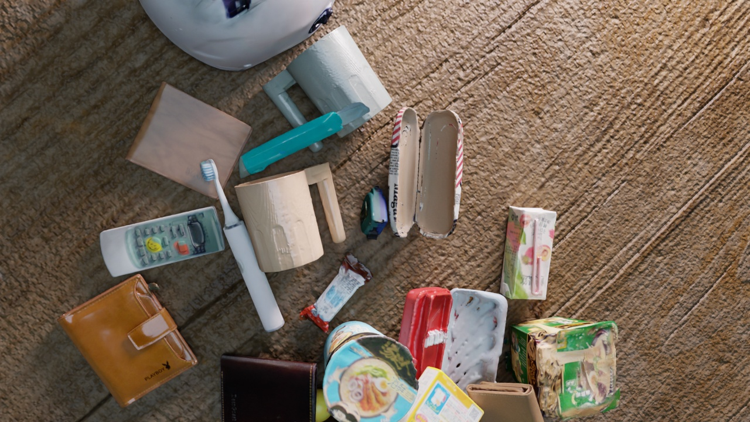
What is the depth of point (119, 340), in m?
0.62
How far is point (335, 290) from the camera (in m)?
0.67
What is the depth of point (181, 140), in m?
0.62
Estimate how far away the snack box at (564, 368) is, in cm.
71.5
